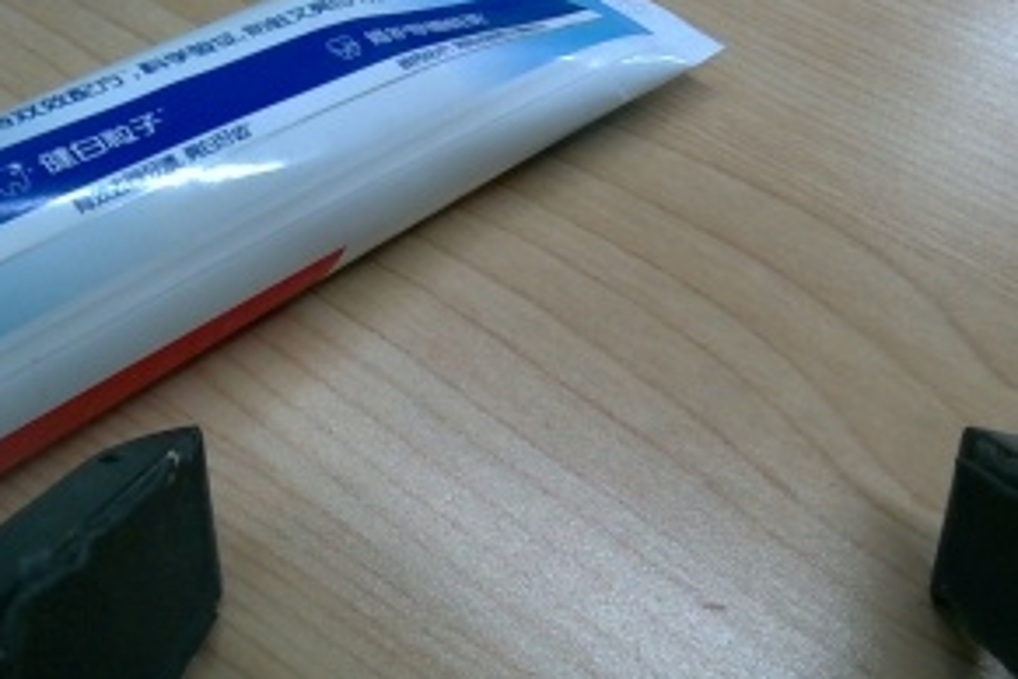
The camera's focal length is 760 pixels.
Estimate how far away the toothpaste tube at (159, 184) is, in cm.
9.8
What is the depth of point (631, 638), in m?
0.096
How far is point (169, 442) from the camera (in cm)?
8.0
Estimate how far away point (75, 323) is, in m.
0.093
